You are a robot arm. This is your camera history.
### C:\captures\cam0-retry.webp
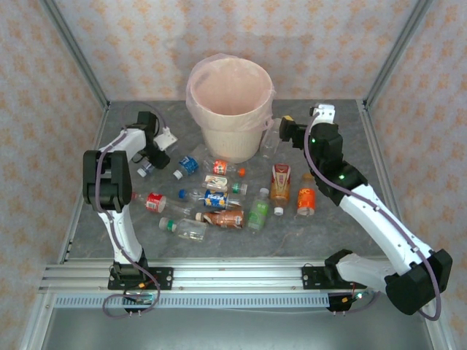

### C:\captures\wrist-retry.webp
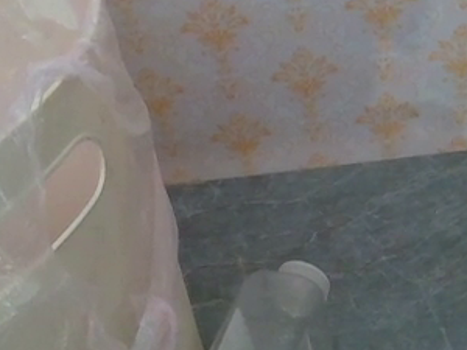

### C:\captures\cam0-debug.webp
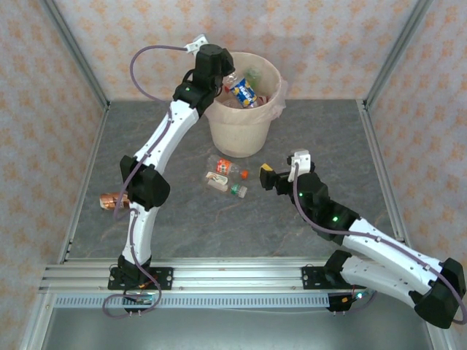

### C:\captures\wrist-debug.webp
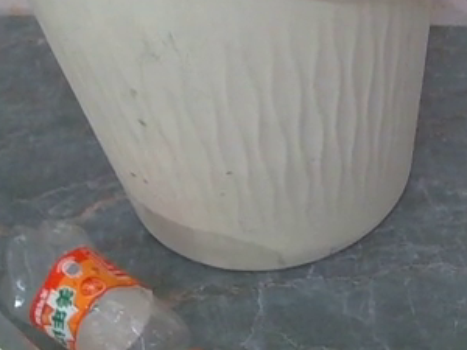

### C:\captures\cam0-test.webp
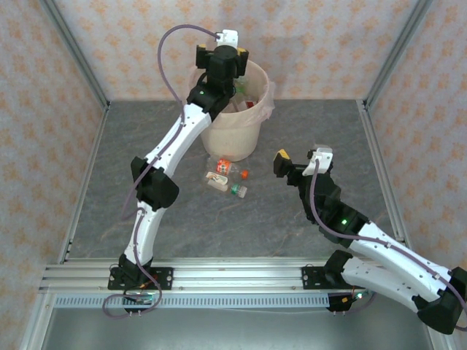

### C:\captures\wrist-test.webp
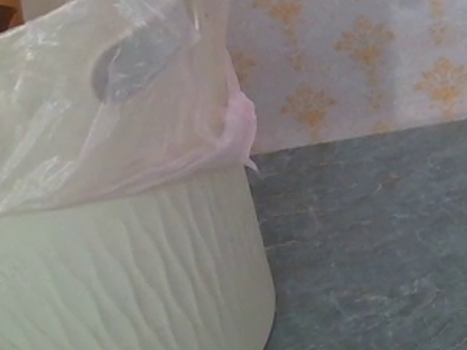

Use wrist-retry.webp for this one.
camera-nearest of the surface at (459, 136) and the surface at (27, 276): The surface at (27, 276)
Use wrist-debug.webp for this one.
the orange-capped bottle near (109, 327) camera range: 0.33 metres
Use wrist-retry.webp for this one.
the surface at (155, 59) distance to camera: 0.55 metres
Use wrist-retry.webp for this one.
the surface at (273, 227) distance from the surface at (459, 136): 0.20 metres
